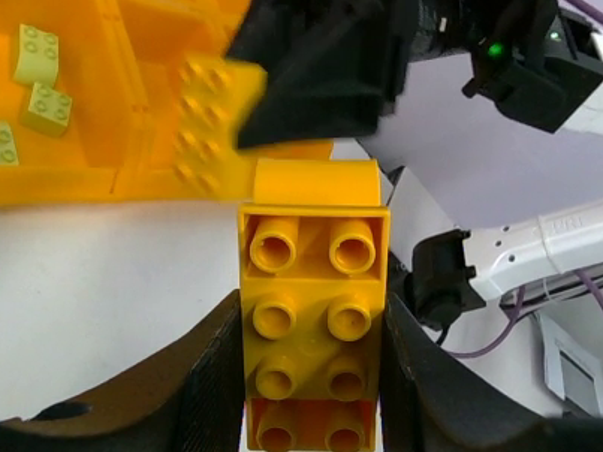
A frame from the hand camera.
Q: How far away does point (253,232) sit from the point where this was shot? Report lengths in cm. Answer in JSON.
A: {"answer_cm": 12.8}
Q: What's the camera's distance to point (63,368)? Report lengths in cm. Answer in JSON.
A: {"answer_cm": 42.8}
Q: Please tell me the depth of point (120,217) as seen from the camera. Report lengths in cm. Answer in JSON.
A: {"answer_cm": 51.5}
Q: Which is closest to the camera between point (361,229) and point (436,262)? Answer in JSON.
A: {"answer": "point (361,229)"}
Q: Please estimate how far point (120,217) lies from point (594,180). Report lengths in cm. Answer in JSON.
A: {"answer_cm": 65.5}
